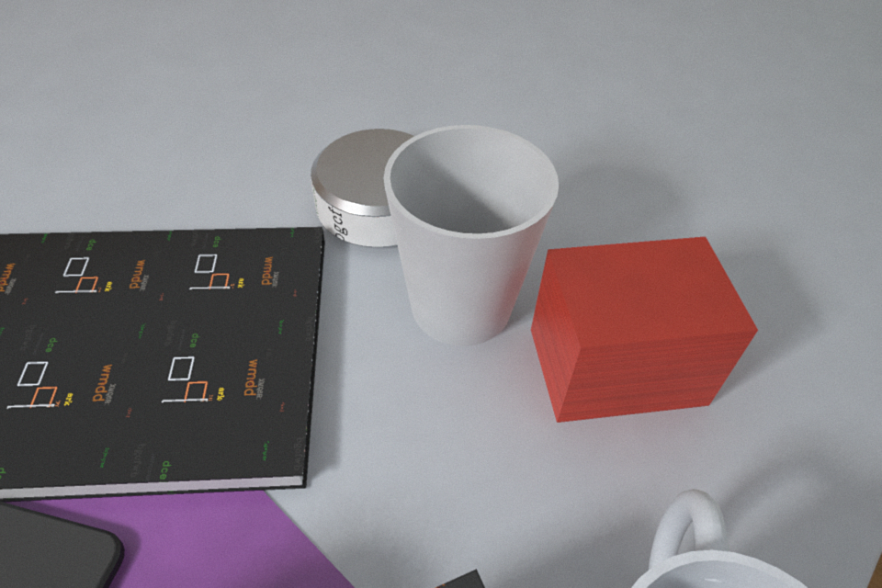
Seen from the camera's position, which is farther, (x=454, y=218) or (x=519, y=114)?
(x=519, y=114)

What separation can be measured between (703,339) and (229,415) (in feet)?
0.741

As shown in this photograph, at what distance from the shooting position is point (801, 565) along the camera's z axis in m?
0.295

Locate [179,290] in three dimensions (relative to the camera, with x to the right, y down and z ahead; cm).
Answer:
(-14.7, -0.2, 37.0)

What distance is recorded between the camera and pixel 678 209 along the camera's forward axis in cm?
44.8

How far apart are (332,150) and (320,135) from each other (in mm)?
75

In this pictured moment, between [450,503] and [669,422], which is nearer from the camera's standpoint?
[450,503]

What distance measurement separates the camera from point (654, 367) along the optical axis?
31.0 centimetres

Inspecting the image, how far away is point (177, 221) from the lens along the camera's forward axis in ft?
1.403

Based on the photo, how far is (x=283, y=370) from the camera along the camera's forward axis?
33.7cm

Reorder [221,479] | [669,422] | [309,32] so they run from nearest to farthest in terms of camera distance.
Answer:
1. [221,479]
2. [669,422]
3. [309,32]

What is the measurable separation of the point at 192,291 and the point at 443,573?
0.670 ft

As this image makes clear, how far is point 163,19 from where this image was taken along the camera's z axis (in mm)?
597

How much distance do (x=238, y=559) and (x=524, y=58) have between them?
1.494 ft

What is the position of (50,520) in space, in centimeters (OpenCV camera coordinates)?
(-17.2, 10.0, 29.0)

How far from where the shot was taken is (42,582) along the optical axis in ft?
0.898

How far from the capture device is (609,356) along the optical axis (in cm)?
29.7

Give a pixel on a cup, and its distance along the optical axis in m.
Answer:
[468,198], 0.368 m
